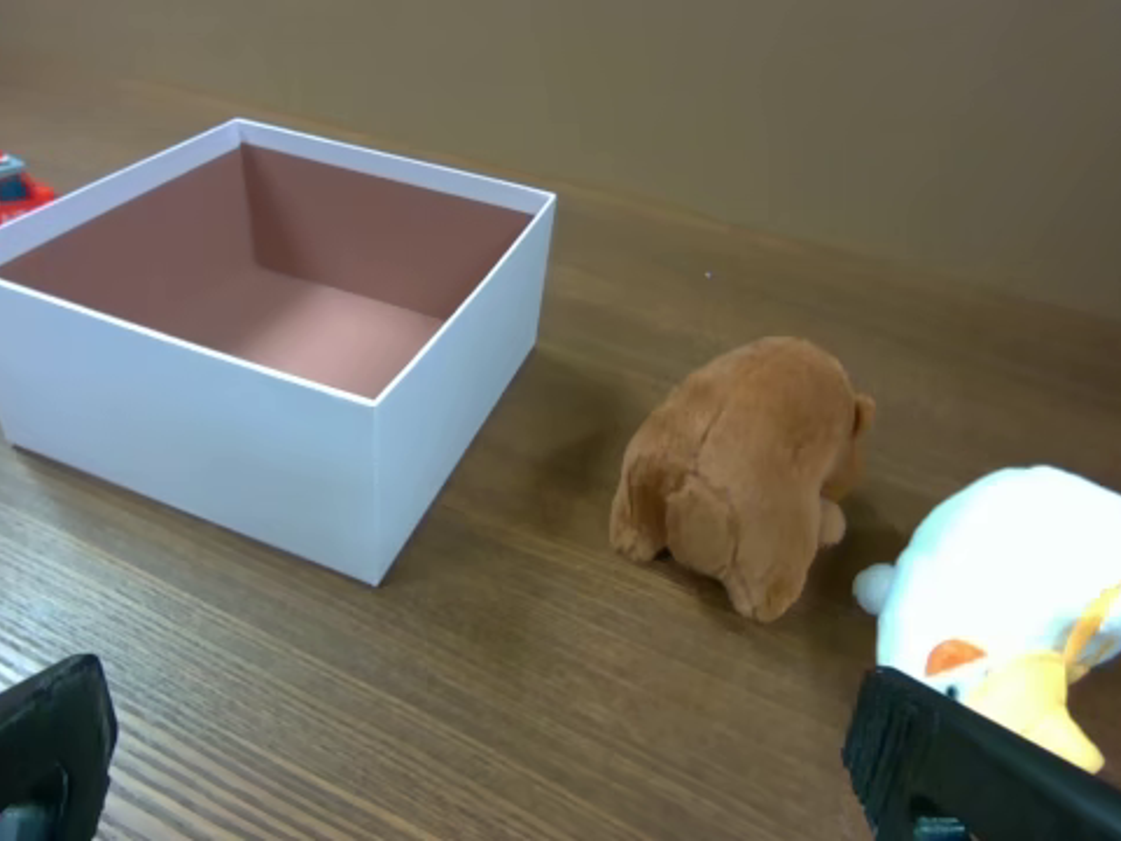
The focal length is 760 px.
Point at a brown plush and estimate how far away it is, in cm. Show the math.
Pixel: (741, 468)
Edges: (695, 571), (810, 341)
Size in the image = sqrt((810 - 695)**2 + (571 - 341)**2) = 257 px
True size ~ 9.9 cm
Distance = focal length * true size / size in the image = 760 * 9.9 / 257 = 29.3 cm
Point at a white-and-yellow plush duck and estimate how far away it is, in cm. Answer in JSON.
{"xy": [1028, 594], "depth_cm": 22.3}
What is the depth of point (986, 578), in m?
0.233
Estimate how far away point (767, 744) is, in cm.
25.9
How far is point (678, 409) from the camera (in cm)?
28.3
